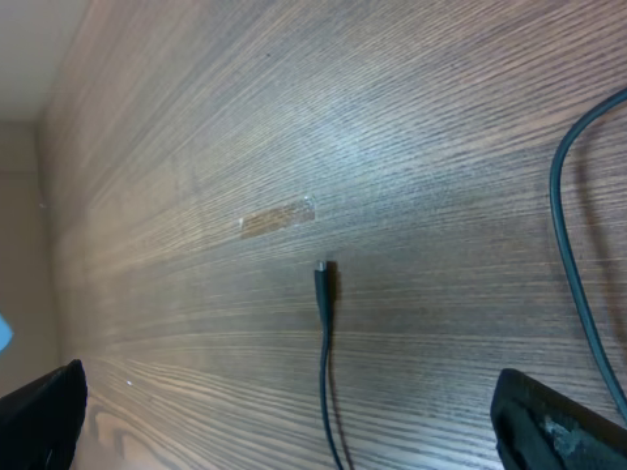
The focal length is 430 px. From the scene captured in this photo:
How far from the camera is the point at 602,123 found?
0.169m

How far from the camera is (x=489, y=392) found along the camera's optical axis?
0.208 metres

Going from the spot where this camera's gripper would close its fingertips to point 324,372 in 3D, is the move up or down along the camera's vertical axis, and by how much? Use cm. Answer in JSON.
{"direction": "down", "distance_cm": 5.8}

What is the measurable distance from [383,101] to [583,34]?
0.315ft

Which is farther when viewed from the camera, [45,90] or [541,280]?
[45,90]

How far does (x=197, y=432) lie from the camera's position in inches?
16.79

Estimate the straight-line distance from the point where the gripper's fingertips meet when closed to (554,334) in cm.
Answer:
14.2

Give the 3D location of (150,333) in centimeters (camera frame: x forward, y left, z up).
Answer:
(49.4, 19.4, -11.8)

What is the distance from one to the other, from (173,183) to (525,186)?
33.6 cm

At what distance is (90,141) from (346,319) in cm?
52.4

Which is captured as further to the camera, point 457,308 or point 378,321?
point 378,321

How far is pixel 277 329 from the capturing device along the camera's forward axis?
322 mm

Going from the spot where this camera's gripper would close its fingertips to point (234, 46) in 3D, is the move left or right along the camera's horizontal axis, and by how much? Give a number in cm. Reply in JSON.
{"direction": "left", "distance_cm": 5.8}

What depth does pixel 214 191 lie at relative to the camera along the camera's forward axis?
0.372 m

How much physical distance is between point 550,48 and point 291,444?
297mm

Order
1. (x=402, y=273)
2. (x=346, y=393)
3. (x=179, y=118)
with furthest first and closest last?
(x=179, y=118)
(x=346, y=393)
(x=402, y=273)

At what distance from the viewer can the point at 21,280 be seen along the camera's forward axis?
81.1 centimetres

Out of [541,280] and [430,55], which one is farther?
[430,55]

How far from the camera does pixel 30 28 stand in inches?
23.45

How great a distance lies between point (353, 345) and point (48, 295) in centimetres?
80.7

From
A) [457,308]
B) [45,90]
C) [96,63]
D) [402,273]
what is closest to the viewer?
[457,308]

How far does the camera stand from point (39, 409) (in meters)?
0.075

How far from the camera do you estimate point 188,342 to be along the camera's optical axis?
0.426 m

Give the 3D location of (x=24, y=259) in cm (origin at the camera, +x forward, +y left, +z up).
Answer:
(82.0, 58.6, -4.9)

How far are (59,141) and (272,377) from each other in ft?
2.128

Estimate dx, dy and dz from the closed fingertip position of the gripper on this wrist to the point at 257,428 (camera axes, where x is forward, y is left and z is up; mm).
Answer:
(255, 41, -127)

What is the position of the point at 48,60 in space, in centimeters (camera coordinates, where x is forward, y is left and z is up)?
(67.8, 44.3, 29.2)
